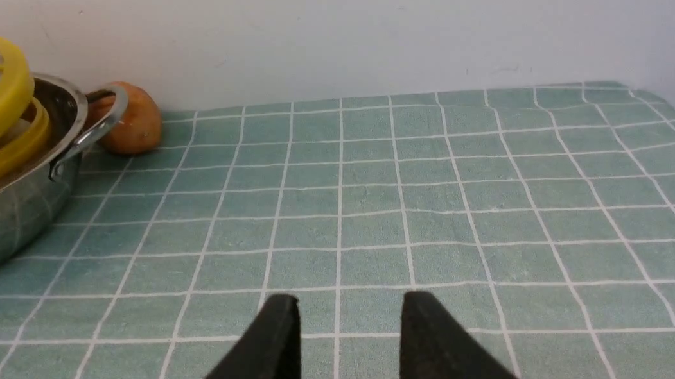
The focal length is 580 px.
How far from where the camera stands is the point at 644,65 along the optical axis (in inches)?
22.55

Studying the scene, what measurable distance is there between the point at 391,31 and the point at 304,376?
354 millimetres

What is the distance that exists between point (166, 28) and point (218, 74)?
0.06m

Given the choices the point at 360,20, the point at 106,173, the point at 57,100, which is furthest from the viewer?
the point at 360,20

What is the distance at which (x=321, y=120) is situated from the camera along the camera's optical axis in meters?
0.56

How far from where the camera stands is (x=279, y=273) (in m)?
0.38

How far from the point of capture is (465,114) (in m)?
0.56

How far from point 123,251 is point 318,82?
0.26 metres

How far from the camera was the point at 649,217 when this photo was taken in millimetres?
407

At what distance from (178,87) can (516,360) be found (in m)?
0.42

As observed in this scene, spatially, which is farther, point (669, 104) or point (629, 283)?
point (669, 104)

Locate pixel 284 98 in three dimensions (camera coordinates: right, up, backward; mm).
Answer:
(-55, 93, -594)

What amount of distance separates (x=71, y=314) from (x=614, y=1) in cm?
51.8

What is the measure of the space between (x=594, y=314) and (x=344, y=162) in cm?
23.5

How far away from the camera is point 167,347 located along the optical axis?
33.6 cm

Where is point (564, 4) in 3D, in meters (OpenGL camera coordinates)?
(0.208, 0.170, -0.539)

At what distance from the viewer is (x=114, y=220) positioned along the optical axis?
449 millimetres

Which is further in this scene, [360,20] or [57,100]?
[360,20]

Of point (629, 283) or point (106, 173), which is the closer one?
point (629, 283)

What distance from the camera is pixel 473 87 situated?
588 mm

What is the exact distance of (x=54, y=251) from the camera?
0.42 m

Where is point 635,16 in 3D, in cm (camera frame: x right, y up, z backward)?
(27.5, 16.1, -54.4)

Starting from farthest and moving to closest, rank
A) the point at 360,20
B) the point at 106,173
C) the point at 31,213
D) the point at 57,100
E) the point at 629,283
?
the point at 360,20
the point at 106,173
the point at 57,100
the point at 31,213
the point at 629,283
